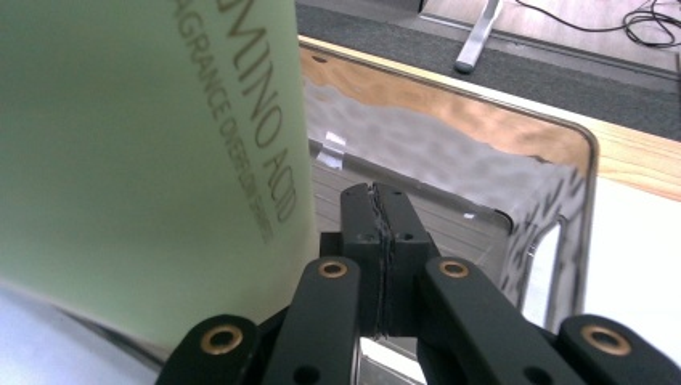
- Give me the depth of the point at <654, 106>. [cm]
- Roughly 117.1 centimetres.
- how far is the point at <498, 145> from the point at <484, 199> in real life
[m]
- approx 0.042 metres
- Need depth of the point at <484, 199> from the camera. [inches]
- The camera is 8.2 inches from the point at <484, 199>.
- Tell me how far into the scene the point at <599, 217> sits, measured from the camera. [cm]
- The point at <599, 217> sits about 20.9 centimetres away.
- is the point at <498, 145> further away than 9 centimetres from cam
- yes
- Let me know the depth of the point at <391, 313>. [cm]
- 8.3 centimetres, roughly.
